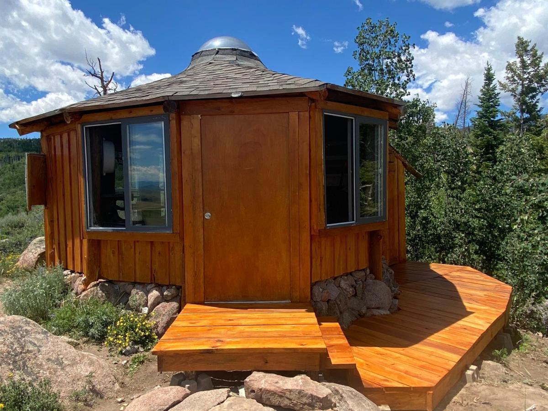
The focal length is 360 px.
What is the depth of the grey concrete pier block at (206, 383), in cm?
302.3
